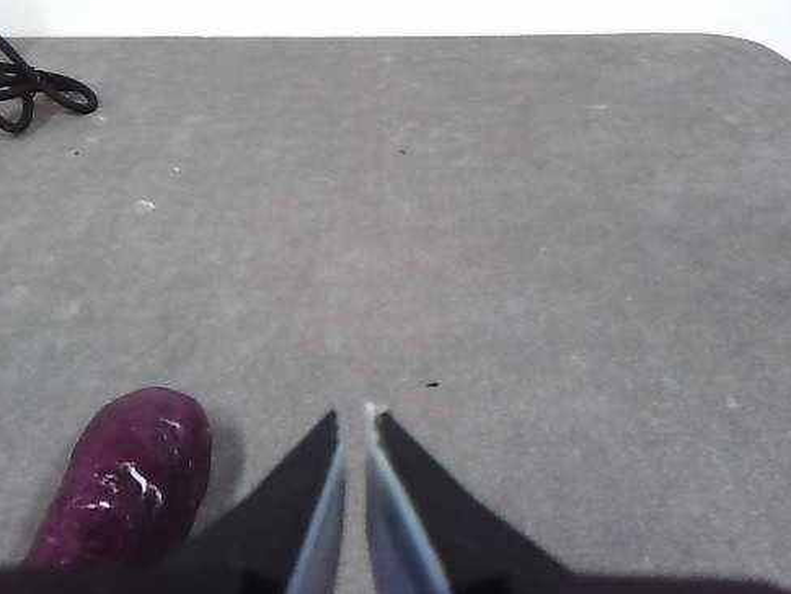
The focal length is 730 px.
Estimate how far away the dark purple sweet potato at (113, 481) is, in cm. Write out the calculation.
True span ~ 4.3 cm
Edges: (69, 462), (194, 518)
Span in pixels = sqrt((194 - 69)**2 + (518 - 462)**2) = 137 px
Distance from the camera = focal length * true span / span in pixels = 730 * 4.3 / 137 = 22.9 cm
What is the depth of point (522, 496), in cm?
26.8
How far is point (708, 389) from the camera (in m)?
0.316
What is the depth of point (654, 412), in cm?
30.4
